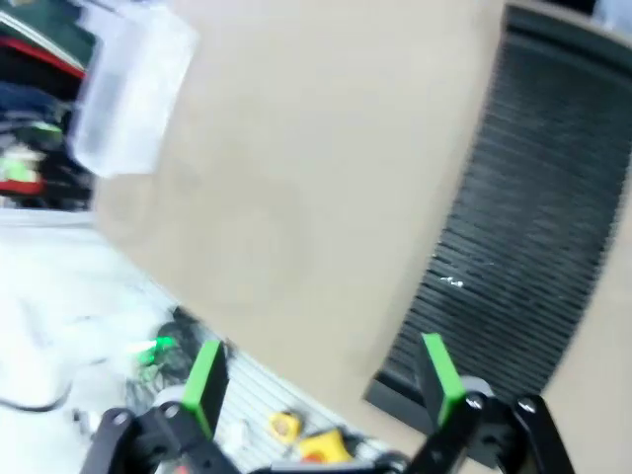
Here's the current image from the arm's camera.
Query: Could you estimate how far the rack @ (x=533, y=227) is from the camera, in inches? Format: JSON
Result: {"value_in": 12.2}
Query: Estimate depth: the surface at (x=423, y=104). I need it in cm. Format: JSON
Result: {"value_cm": 38.2}
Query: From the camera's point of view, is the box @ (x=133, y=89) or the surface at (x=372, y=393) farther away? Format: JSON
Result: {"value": "box @ (x=133, y=89)"}
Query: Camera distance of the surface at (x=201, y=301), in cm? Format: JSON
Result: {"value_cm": 55.9}
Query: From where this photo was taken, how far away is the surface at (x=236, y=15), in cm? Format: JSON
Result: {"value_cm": 52.8}
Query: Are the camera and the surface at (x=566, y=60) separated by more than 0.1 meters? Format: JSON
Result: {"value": true}
